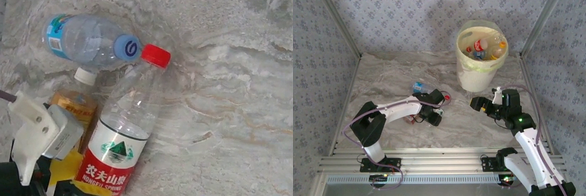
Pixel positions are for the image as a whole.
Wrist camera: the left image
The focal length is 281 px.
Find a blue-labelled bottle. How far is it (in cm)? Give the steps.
Pixel: (87, 40)
Edge pixels: (81, 68), (106, 19)
Size in pixels = √((106 - 81)² + (68 - 19)²) = 55 px
Real size ≈ 8.1 cm
Distance from the camera = focal length · real size / size in pixels = 281 · 8.1 / 55 = 41.4 cm
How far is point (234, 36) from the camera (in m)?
0.288
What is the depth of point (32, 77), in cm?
61.3
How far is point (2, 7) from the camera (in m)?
0.853
